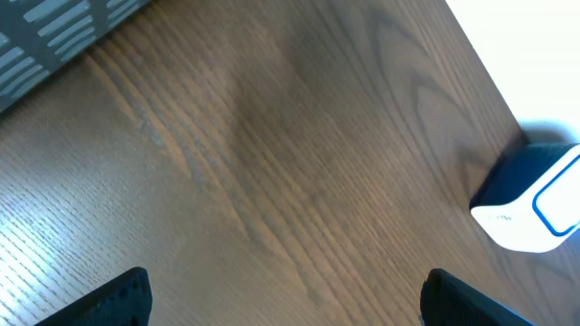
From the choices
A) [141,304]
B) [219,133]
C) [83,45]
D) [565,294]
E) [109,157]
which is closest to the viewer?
[141,304]

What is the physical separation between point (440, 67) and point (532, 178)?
0.523 ft

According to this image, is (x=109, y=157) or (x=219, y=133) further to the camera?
(x=219, y=133)

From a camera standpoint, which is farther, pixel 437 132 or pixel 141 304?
pixel 437 132

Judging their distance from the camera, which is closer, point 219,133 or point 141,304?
point 141,304

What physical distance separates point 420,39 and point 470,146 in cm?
14.5

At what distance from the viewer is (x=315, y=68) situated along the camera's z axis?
0.338 metres

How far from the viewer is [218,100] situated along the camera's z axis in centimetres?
30.1

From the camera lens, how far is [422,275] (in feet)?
1.287

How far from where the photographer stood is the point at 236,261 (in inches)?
12.16

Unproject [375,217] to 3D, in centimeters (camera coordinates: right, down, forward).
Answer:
(9.2, 5.9, 36.7)

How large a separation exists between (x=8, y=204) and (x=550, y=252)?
0.631 metres

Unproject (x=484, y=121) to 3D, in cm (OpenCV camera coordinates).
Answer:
(24.4, -5.2, 42.9)

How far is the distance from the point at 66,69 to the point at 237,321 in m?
0.256

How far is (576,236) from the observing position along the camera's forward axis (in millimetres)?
505

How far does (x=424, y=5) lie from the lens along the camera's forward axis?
15.38 inches

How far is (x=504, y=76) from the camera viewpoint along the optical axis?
424 mm

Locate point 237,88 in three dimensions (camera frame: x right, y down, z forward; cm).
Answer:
(-4.8, -6.8, 30.8)

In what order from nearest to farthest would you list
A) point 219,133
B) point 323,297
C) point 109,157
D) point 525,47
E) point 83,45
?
point 83,45 → point 109,157 → point 219,133 → point 323,297 → point 525,47

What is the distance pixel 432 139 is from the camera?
0.396 m

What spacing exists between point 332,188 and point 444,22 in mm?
243

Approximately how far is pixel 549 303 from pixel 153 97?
0.582 meters

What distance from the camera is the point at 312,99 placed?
337mm
